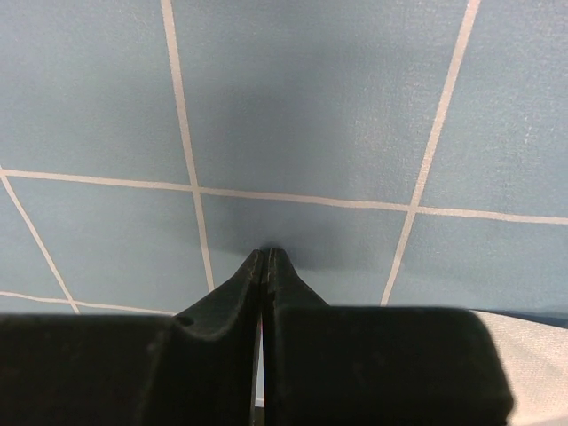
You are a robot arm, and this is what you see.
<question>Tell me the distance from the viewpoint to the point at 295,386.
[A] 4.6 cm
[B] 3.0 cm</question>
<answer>B</answer>
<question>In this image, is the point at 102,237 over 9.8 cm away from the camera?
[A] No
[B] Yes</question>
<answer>B</answer>
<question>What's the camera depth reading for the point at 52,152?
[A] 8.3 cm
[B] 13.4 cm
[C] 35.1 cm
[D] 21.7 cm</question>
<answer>B</answer>
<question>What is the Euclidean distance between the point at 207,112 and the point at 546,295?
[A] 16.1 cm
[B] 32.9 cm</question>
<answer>A</answer>
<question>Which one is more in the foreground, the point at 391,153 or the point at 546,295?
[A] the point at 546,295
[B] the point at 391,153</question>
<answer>B</answer>
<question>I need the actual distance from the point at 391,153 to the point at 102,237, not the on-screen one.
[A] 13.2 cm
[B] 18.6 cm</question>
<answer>A</answer>
